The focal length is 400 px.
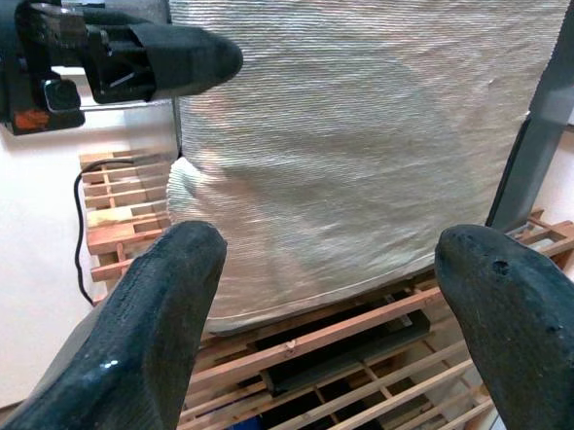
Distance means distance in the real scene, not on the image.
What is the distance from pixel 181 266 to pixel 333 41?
0.665 feet

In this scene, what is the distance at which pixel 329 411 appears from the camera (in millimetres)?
477

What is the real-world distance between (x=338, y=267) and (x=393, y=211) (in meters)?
0.07

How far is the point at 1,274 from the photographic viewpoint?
679 millimetres

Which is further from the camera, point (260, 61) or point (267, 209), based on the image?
point (267, 209)

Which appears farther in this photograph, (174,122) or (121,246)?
(121,246)

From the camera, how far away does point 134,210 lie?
0.51 m

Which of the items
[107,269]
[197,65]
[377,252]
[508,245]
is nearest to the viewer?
[508,245]

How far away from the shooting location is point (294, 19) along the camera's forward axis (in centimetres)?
21.8

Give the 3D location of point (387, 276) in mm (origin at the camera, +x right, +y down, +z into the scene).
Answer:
(97, 59, 372)

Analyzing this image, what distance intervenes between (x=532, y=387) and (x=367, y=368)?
50.6 cm

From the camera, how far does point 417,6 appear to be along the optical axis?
0.811ft

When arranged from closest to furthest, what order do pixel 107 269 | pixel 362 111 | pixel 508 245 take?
1. pixel 508 245
2. pixel 362 111
3. pixel 107 269

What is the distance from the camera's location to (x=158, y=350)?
0.205ft

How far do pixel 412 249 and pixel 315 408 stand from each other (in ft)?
0.83

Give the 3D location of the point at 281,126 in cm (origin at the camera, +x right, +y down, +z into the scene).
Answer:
(-0.3, -5.6, 24.6)

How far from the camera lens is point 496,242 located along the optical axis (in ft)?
0.26

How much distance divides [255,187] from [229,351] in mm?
151

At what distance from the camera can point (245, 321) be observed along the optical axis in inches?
12.44

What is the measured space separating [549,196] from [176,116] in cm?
58.0

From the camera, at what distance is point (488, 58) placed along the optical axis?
0.30m

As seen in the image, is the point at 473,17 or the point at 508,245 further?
the point at 473,17

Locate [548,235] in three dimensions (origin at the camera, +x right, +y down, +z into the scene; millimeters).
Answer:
(367, 29, 538)
